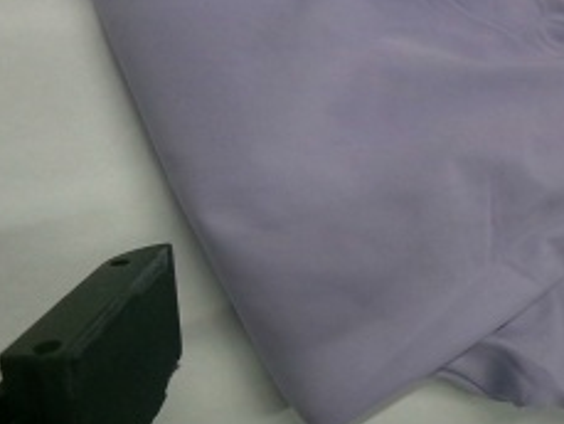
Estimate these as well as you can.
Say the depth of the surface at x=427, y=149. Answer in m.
About 0.152m
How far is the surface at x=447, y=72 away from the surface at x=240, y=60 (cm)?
About 6.9cm
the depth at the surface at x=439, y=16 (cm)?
About 18.1cm
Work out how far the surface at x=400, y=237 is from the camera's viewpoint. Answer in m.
About 0.138m
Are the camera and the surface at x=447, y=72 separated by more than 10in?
No
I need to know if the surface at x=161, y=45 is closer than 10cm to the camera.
No
